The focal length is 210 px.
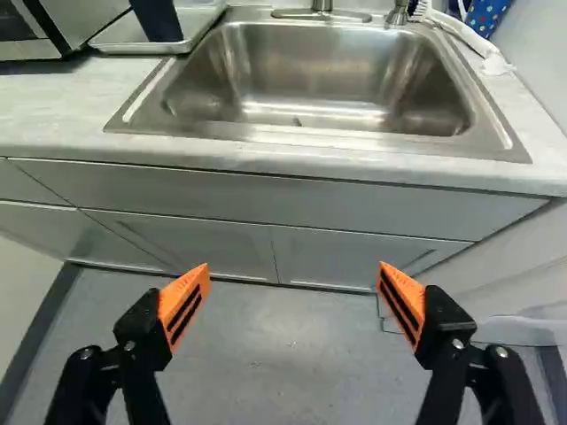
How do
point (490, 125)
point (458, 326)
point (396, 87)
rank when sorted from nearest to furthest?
1. point (458, 326)
2. point (490, 125)
3. point (396, 87)

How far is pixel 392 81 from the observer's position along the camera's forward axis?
23.12 inches

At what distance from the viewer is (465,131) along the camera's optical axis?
0.324 meters

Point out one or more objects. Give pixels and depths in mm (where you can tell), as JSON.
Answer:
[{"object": "cabinet doors", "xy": [267, 252], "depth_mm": 623}, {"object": "flat metal tray", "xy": [134, 40]}, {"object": "steel sink", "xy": [310, 142], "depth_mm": 304}, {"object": "counter", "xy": [62, 106], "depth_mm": 348}]

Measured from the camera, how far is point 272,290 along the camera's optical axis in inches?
39.65

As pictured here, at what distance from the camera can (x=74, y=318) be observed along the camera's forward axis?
3.035ft

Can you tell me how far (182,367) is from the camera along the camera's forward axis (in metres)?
0.855

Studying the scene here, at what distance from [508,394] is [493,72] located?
580 millimetres

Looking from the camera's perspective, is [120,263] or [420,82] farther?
[120,263]

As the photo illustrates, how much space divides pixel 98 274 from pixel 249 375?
2.855 ft

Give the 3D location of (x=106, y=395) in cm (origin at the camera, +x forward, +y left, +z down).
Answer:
(10.2, 9.2, 8.7)

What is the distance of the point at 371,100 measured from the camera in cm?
63.7

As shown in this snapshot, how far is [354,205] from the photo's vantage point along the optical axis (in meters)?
0.373

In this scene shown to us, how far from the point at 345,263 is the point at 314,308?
1.439ft

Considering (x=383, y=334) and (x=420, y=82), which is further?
(x=383, y=334)

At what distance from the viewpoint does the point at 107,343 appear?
0.886 metres

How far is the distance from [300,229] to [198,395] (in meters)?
0.836

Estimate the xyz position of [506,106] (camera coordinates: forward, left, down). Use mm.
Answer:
(352, -369, -197)
